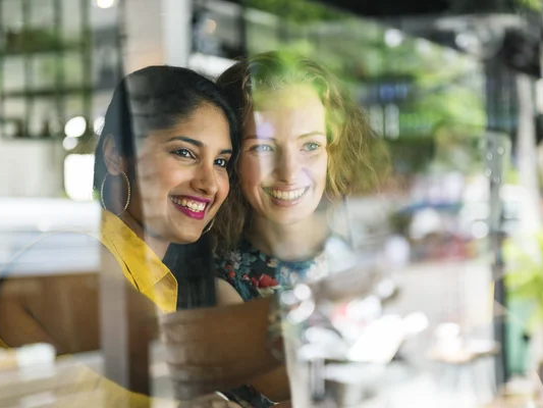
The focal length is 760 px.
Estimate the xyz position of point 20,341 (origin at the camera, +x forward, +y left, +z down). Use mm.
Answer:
(1255, 415, 227)

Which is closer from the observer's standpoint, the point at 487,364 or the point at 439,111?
the point at 487,364

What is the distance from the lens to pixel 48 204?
55.8 inches

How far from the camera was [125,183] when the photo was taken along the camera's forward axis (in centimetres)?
119

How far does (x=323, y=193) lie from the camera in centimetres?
131

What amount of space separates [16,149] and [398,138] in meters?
1.18

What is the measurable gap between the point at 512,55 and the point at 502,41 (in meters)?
0.20

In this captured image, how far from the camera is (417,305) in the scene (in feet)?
11.5

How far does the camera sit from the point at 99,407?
1244 millimetres

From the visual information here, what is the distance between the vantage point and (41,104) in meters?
1.57

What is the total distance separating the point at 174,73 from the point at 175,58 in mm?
51

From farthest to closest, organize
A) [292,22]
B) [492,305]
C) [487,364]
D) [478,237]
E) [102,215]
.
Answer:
[478,237]
[487,364]
[492,305]
[292,22]
[102,215]

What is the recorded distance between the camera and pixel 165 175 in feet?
3.86

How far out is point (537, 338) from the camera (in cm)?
191

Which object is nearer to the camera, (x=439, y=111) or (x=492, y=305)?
(x=492, y=305)

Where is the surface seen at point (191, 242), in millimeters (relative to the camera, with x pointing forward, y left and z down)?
(1187, 126, 60)

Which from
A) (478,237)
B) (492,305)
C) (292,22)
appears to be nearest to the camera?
(292,22)

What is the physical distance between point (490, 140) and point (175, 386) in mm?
2142

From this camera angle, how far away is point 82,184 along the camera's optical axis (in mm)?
1271

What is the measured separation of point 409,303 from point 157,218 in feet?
7.91

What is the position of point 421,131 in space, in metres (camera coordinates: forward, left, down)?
(4.07, -0.81, -0.39)

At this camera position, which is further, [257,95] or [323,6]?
[323,6]

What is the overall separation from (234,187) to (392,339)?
1.83 metres
